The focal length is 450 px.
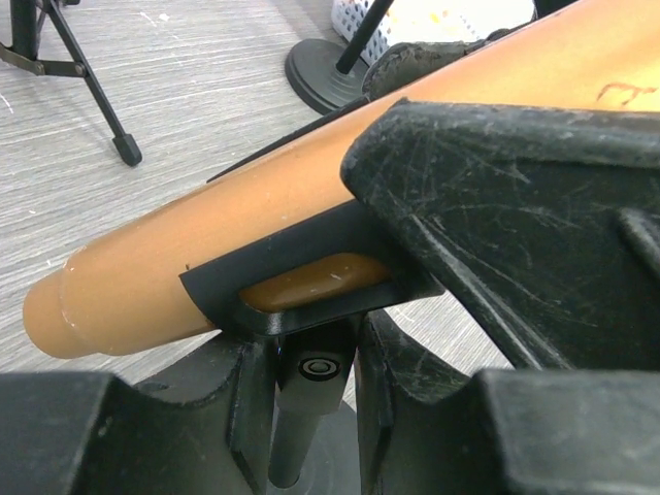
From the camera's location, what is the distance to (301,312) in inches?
3.48

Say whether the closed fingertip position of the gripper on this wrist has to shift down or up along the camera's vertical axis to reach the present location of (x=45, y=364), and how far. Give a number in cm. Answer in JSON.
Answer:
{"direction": "down", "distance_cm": 4.3}

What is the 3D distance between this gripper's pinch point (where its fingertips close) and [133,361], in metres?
0.15

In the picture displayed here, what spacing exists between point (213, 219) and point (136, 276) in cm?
2.2

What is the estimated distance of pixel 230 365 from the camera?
0.277ft

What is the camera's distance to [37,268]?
9.89 inches

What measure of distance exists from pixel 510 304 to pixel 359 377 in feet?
0.20

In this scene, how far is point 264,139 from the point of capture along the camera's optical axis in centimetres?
39.4

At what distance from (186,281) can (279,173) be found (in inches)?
1.09

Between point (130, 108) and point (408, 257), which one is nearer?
point (408, 257)

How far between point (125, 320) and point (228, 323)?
0.03 meters

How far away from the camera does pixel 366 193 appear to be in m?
0.07

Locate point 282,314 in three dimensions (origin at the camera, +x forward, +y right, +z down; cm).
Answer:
(9.0, -1.0, 1.3)

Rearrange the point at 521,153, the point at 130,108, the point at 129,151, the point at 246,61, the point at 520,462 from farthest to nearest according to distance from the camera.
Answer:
the point at 246,61 → the point at 130,108 → the point at 129,151 → the point at 521,153 → the point at 520,462

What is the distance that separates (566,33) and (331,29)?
0.54 metres

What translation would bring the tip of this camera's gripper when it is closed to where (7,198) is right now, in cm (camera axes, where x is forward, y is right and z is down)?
(11.3, -18.9, -4.8)

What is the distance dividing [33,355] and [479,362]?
324mm

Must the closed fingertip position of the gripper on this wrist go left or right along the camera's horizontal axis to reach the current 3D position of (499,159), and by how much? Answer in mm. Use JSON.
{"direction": "right", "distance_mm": 27}

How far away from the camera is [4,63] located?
30.7 centimetres

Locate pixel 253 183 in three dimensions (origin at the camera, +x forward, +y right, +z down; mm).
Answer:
(82, -14, -12)

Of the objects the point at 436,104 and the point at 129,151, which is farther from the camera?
the point at 129,151

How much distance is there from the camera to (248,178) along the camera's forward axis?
0.08m

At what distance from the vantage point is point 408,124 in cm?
6.1

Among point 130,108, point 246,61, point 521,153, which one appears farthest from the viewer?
point 246,61

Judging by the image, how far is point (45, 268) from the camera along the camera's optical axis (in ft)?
0.83

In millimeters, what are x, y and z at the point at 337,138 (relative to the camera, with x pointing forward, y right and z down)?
(77, 1, -19)

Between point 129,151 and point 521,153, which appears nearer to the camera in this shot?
point 521,153
